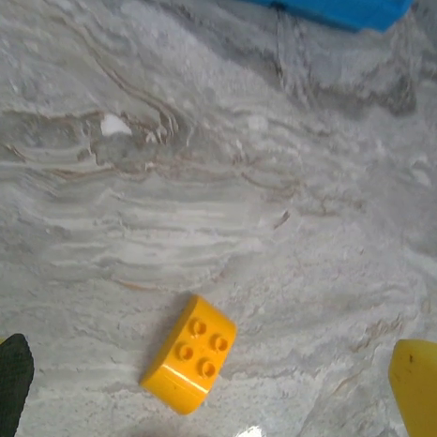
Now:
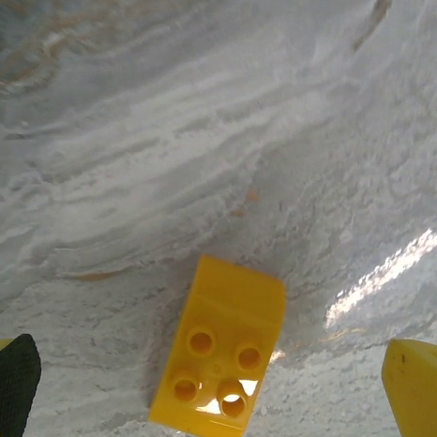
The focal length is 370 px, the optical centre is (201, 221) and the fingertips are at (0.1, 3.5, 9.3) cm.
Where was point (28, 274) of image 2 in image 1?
[94, 271]
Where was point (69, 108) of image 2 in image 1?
[148, 196]
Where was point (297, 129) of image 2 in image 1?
[248, 251]
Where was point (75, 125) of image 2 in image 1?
[148, 205]
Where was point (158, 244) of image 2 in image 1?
[172, 281]
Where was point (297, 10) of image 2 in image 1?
[255, 202]
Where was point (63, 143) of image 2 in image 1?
[139, 211]
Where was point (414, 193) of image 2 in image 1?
[291, 300]
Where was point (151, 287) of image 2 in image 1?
[161, 304]
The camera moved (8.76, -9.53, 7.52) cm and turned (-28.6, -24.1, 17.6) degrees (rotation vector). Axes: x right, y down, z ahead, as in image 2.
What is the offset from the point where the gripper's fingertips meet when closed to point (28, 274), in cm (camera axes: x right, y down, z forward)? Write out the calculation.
Same point in image 1: (94, 271)
Lens distortion: small
Corrected for the turn = (94, 271) rotated by (28.6, 24.1, -17.6) degrees = (243, 88)
Disparity in x = 243 - 28 = 215 px
Pixels from centre = 243 - 201 = 42 px
Depth = (focal length * move right - pixels from centre * move ahead) / disparity = (370 * 8.76 - 42 * 7.52) / 215 = (3241.2 - 315.84) / 215 = 2925.36 / 215 = 13.6 cm
Right of the camera = (x - centre x) * depth / focal length = (28 - 201) * 13.6 / 370 = -6.4 cm
Down from the camera = (y - centre y) * depth / focal length = (274 - 221) * 13.6 / 370 = 1.9 cm
From the fingertips = (right, down, depth) - fingertips = (-6.4, 1.9, 13.6) - (0.1, 3.5, 9.3) = (-6.5, -1.6, 4.3) cm
If I closed now, would that point be between the fingertips? no
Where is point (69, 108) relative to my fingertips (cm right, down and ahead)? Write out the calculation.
Same point in image 1: (148, 196)
Lens distortion: small
Corrected for the turn = (148, 196) rotated by (28.6, 24.1, -17.6) degrees = (272, -22)
Disparity in x = 272 - 69 = 203 px
Pixels from centre = 272 - 201 = 71 px
Depth = (focal length * move right - pixels from centre * move ahead) / disparity = (370 * 8.76 - 71 * 7.52) / 203 = (3241.2 - 533.92) / 203 = 2707.28 / 203 = 13.3 cm
Right of the camera = (x - centre x) * depth / focal length = (69 - 201) * 13.3 / 370 = -4.7 cm
Down from the camera = (y - centre y) * depth / focal length = (108 - 221) * 13.3 / 370 = -4.1 cm
From the fingertips = (right, down, depth) - fingertips = (-4.7, -4.1, 13.3) - (0.1, 3.5, 9.3) = (-4.8, -7.6, 4.0) cm
If I closed now, would that point be between the fingertips? no
